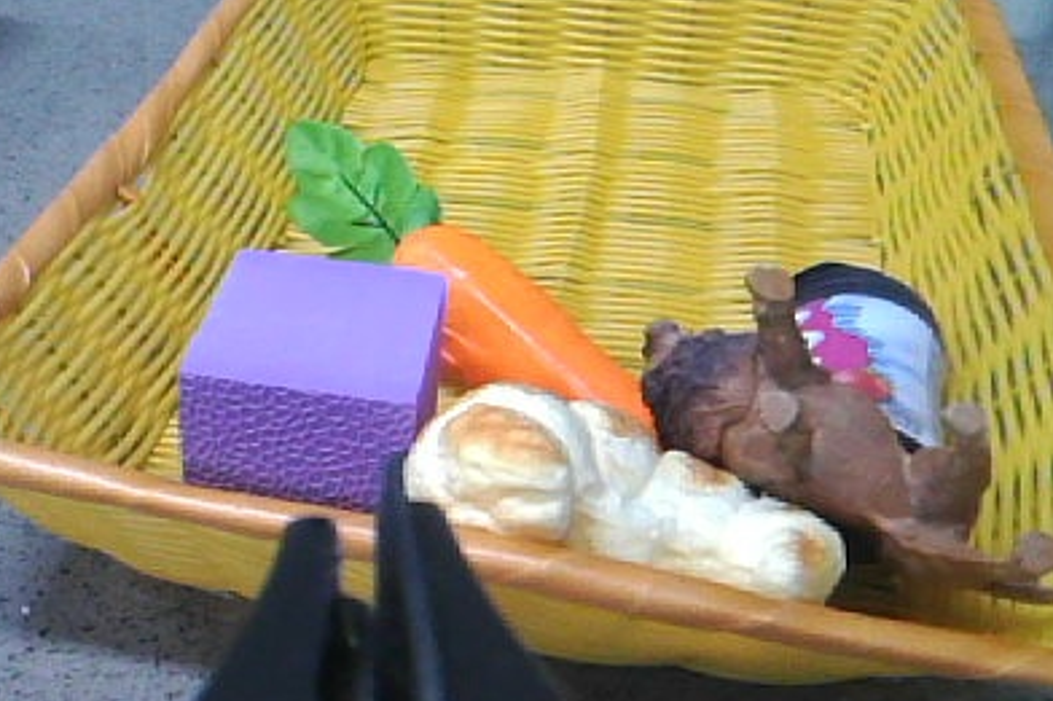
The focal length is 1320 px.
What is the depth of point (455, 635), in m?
0.09
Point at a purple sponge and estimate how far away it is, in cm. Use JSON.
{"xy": [307, 377], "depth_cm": 31.9}
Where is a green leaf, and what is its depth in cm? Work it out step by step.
Location: (361, 200)
Endpoints: (290, 128), (398, 237)
Apparent size = √((398 - 290)² + (237 - 128)²) = 153 px
True size ≈ 5.2 cm
Depth = focal length · true size / apparent size = 1320 · 5.2 / 153 = 44.9 cm
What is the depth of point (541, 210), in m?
0.52
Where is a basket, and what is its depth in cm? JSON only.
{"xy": [659, 106], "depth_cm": 58.9}
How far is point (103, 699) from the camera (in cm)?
32.6
